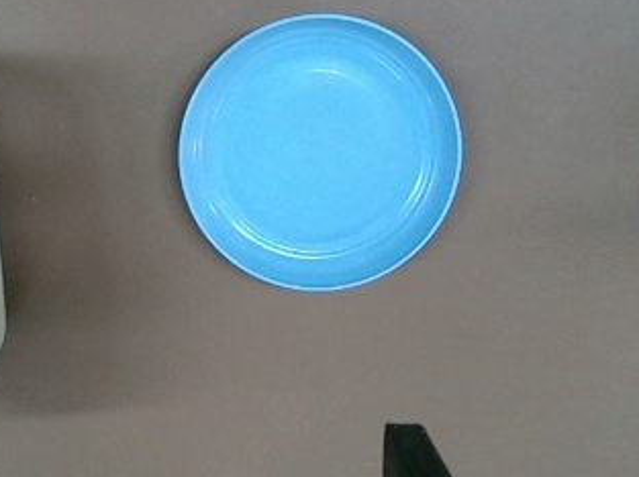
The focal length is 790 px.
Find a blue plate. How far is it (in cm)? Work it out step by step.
Location: (323, 129)
Edge pixels: (180, 152), (460, 152)
Apparent size = 460 − 180 = 280 px
Actual size ≈ 19.8 cm
Depth = focal length × actual size ÷ apparent size = 790 × 19.8 ÷ 280 = 55.9 cm
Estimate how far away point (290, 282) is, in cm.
57.9
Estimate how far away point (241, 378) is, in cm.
61.2
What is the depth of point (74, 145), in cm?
58.3
